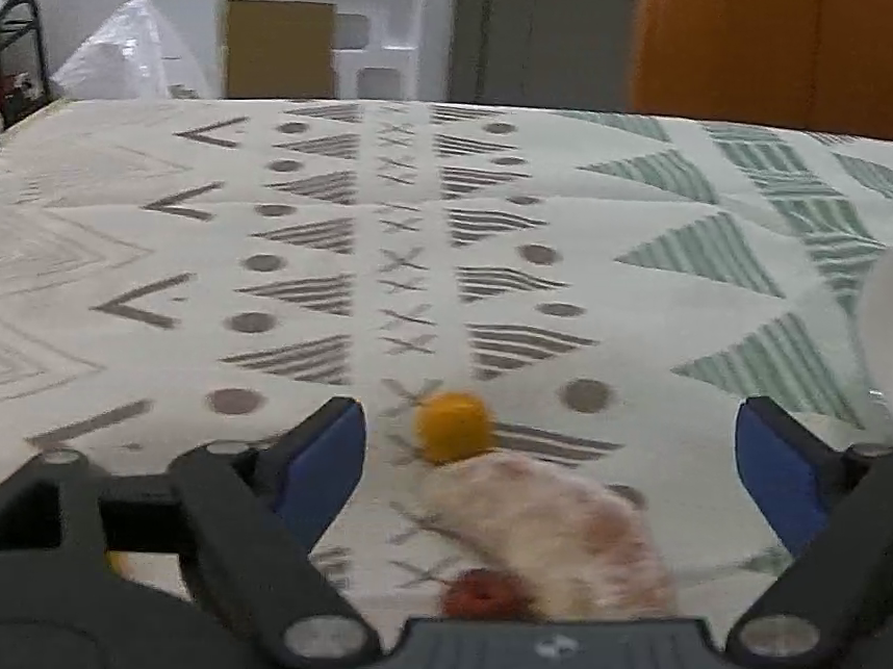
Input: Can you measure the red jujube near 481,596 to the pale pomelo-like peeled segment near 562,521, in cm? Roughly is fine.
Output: 4 centimeters
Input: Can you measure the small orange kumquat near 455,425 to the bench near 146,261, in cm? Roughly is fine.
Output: 18 centimeters
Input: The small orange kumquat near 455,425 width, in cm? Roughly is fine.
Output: 3 centimeters
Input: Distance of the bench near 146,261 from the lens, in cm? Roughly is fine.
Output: 32 centimeters
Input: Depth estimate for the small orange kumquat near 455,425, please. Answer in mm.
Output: 240 millimeters
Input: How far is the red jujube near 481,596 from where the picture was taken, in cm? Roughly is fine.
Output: 19 centimeters
